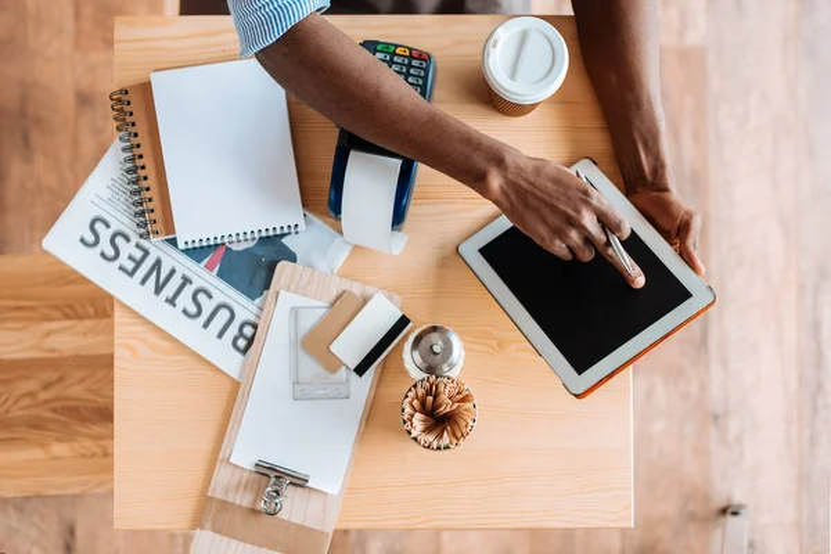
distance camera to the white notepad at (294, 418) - 1.33 metres
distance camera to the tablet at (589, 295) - 1.29 metres
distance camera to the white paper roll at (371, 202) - 1.26 metres
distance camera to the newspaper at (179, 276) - 1.34 metres
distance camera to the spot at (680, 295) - 1.28 metres
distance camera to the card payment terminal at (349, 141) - 1.25 metres
